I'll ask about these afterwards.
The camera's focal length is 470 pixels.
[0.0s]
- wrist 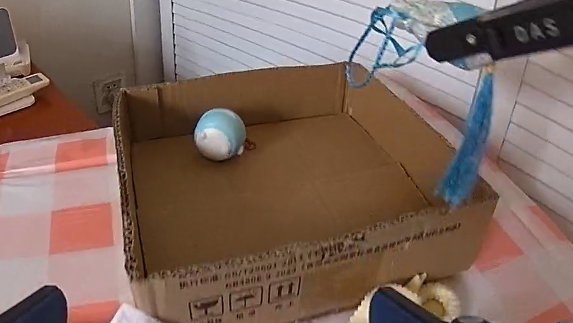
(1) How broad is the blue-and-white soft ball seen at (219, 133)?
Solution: The width of the blue-and-white soft ball seen at (219, 133) is 48mm.
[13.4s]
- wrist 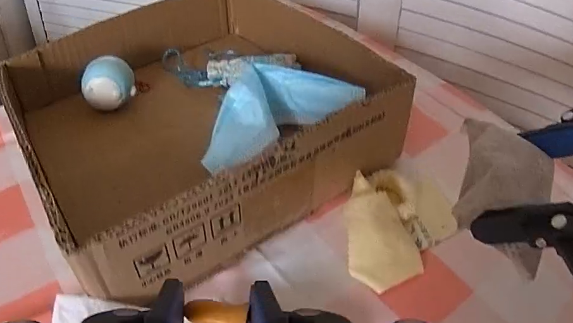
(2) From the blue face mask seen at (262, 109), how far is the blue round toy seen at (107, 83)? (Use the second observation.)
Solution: The estimated distance from the blue round toy seen at (107, 83) to the blue face mask seen at (262, 109) is 139mm.
